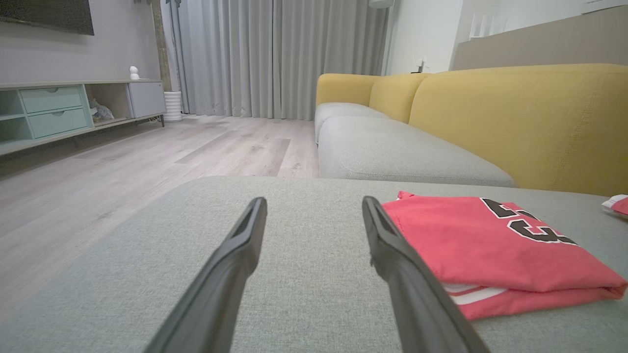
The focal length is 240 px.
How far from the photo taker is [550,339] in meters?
0.190

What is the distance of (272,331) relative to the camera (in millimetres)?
194

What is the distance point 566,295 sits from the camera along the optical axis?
216mm

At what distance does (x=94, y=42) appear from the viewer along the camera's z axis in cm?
203.8

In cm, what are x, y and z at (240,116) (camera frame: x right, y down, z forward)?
(-112.9, -108.1, 370.4)

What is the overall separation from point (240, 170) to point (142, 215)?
1.236 metres

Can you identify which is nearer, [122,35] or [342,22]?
[122,35]

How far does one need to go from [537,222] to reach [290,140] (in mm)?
2249

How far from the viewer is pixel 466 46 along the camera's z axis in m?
1.531

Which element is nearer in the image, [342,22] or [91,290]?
[91,290]

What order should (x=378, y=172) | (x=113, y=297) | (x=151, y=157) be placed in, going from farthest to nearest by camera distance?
1. (x=151, y=157)
2. (x=378, y=172)
3. (x=113, y=297)

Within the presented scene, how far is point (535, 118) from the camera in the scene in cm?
69.4

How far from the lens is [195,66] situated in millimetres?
3418

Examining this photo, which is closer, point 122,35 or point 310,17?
point 122,35

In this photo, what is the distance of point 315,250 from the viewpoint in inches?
10.99

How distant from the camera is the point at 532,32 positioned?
1.030m

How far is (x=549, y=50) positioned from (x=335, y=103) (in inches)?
73.69

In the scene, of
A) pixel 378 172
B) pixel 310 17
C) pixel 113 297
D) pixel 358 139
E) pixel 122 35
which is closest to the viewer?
pixel 113 297

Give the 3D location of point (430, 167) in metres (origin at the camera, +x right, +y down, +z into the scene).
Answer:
(0.340, -0.055, 0.698)

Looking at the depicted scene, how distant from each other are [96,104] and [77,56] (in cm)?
39.7

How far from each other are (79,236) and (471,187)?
4.148 feet

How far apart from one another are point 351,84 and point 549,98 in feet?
7.464

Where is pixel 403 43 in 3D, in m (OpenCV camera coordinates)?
(1.006, -1.603, 2.659)
